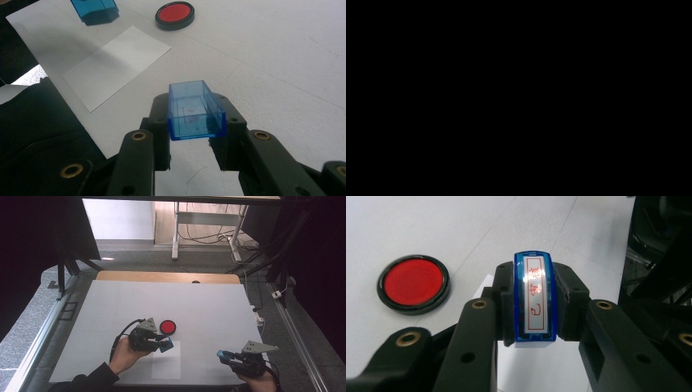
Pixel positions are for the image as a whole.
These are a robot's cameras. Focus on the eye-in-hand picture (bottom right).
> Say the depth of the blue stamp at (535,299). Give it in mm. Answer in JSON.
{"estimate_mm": 83}
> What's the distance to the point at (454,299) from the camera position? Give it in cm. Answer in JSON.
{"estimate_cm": 20.1}
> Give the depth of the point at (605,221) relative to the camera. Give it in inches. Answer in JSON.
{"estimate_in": 12.3}
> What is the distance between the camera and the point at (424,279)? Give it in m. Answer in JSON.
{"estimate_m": 0.193}
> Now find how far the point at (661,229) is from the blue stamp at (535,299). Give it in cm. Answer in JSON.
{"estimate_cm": 91.8}
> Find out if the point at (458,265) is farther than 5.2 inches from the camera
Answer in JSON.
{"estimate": true}
